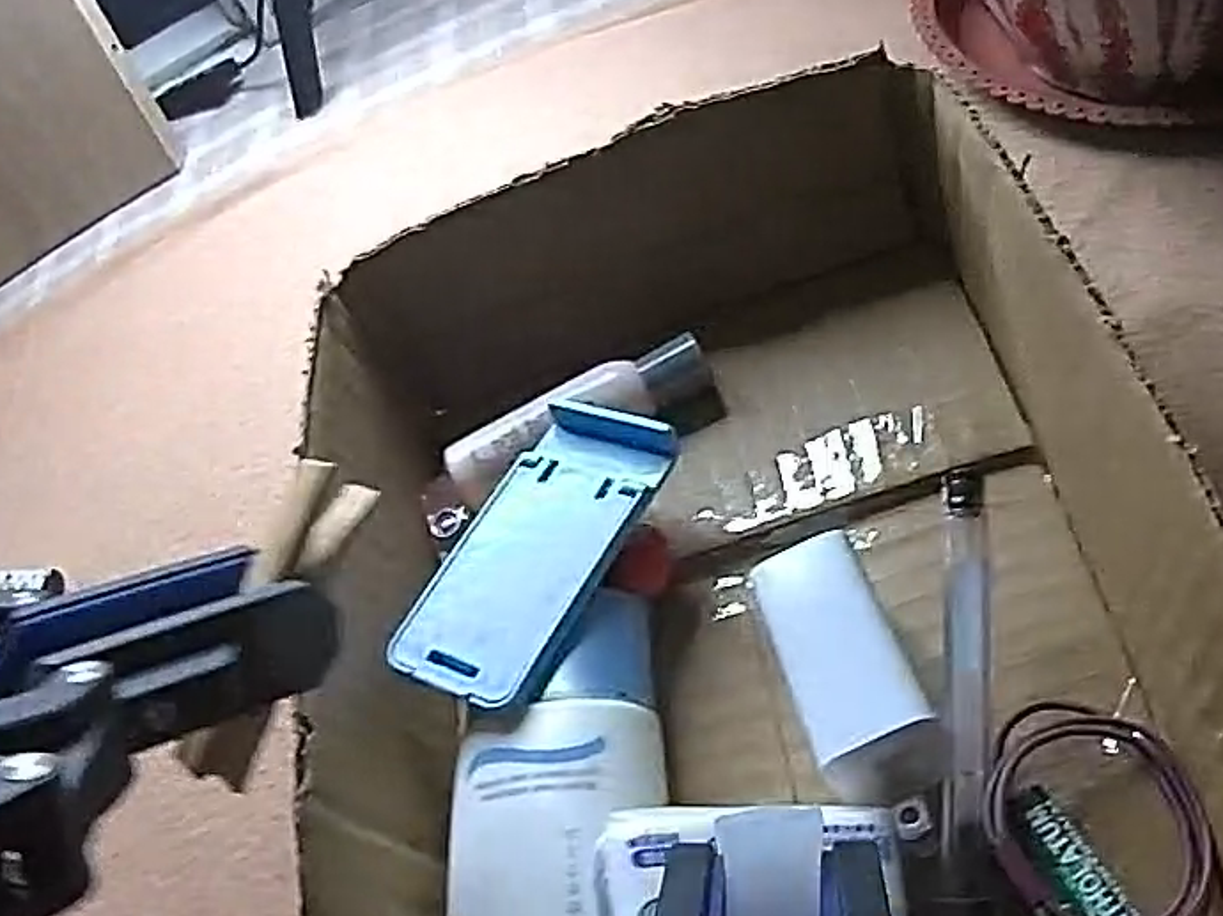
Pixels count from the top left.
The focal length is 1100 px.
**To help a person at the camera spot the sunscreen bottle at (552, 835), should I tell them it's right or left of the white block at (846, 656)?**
left

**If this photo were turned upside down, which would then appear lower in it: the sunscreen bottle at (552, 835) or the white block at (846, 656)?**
the white block

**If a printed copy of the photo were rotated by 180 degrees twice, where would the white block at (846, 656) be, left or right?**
right

